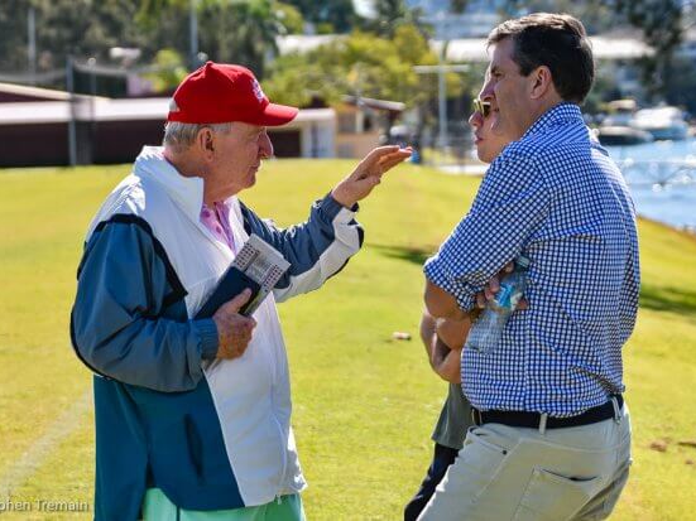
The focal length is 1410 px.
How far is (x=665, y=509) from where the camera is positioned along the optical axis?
7.27m

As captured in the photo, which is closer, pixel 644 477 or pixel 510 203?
pixel 510 203

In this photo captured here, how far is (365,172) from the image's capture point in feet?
15.0

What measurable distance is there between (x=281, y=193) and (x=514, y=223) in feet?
78.5

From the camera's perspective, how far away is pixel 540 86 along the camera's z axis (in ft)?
12.4

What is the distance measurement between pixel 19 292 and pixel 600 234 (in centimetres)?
1132

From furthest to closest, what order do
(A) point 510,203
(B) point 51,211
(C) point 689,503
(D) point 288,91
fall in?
1. (D) point 288,91
2. (B) point 51,211
3. (C) point 689,503
4. (A) point 510,203

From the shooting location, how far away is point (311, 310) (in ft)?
42.9

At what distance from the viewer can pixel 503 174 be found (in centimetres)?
361

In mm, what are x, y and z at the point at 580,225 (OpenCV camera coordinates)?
(597, -91, 3632)

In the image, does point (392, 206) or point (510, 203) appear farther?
point (392, 206)

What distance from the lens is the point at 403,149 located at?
4.55 meters

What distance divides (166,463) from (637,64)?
89.2ft

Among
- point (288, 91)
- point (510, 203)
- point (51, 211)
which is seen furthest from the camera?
point (288, 91)

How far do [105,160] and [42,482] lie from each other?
51.8 m

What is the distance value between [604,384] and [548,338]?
26 cm

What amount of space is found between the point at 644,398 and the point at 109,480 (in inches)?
272

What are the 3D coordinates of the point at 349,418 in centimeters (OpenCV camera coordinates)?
(1, 98, 873)

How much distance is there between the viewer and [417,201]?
31690mm

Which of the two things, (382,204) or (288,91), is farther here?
(288,91)

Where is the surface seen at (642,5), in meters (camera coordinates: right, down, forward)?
(5.83, -5.06, 28.01)

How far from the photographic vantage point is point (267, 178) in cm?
3328

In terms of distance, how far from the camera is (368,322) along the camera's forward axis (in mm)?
12539
